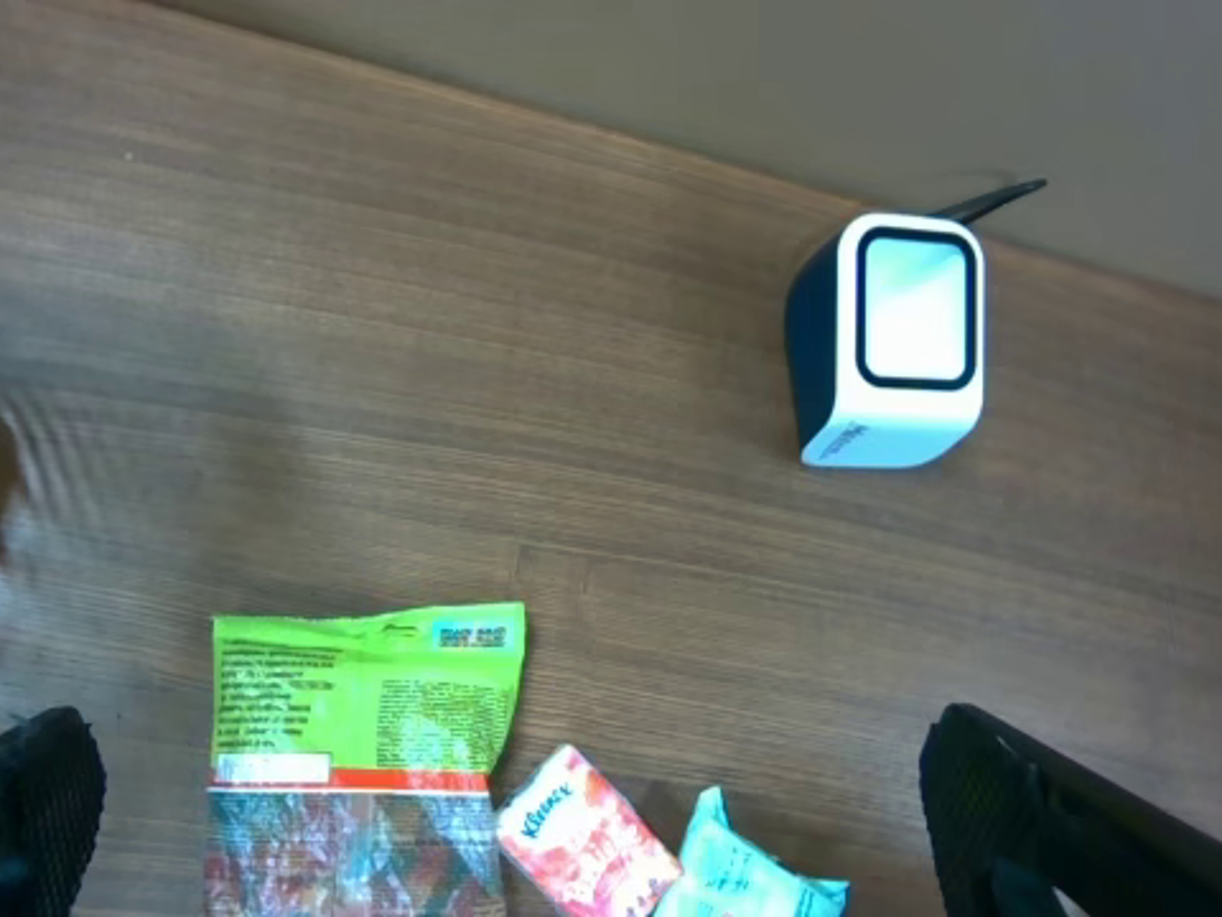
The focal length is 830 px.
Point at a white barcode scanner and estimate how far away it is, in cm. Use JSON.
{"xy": [884, 301], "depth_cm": 42.9}
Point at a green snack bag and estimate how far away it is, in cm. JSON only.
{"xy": [365, 701], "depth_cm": 36.3}
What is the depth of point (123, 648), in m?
0.378
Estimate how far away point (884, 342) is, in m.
0.429
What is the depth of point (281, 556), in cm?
40.5
